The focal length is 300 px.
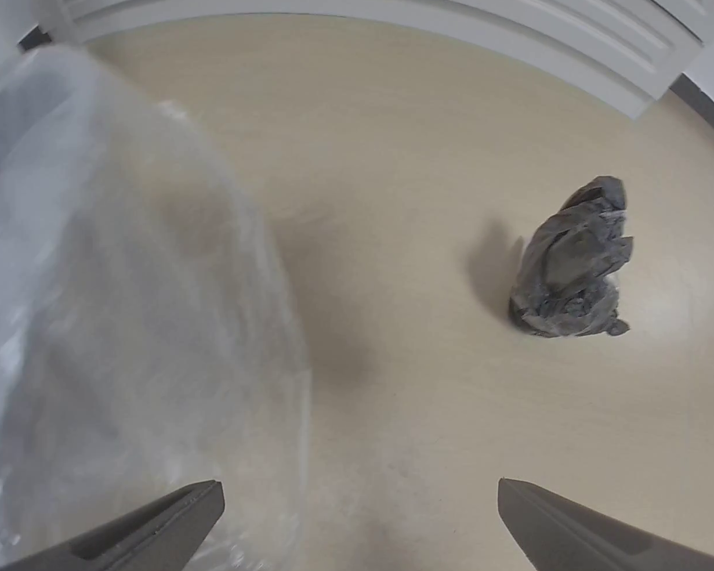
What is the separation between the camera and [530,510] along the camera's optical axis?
6.4cm

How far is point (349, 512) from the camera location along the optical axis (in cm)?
22.3

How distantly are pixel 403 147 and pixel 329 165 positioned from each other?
0.102 meters

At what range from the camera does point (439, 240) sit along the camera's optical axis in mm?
334

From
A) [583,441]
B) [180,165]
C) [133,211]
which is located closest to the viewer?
[583,441]

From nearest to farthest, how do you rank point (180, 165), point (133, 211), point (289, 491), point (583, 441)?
point (289, 491) < point (583, 441) < point (133, 211) < point (180, 165)

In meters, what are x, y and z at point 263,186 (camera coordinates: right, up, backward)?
(-0.110, 0.120, -0.349)

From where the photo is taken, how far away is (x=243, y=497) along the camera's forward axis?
222 millimetres

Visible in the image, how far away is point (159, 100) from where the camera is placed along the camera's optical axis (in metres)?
0.419

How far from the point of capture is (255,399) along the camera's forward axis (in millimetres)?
258

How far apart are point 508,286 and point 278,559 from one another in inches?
14.47

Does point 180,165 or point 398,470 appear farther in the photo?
point 180,165

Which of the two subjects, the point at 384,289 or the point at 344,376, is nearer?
the point at 344,376

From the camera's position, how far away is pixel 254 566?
0.196 m

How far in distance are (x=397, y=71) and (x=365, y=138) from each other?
0.623ft

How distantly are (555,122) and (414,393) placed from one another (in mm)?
528

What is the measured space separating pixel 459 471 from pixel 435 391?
0.081 meters

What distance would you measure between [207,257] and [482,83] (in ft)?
1.743

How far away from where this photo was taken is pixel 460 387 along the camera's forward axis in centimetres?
27.3

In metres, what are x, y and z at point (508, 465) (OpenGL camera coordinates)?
(0.153, -0.173, -0.245)

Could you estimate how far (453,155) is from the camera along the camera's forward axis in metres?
0.389

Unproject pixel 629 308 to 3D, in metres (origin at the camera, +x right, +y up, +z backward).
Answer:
(0.366, -0.016, -0.321)
